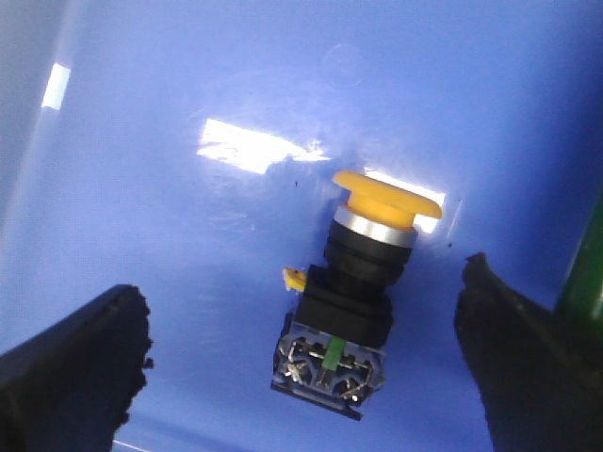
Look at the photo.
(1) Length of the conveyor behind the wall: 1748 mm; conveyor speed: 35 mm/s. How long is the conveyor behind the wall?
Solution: The conveyor behind the wall is 1748 mm long.
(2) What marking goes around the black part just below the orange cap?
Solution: A shiny silver band
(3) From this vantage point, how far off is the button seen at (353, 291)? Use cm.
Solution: 16.5cm
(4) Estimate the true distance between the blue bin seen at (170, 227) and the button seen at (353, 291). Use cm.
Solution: 7.7cm
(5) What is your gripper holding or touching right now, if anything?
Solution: Nothing, it's open
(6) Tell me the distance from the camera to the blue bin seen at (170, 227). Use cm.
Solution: 18.5cm
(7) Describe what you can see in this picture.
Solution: A black component with an orange mushroom-shaped cap and a silver ring lies on a shiny blue surface, with two dark, blurry gripper fingers at the lower left and right and something green at the right edge.
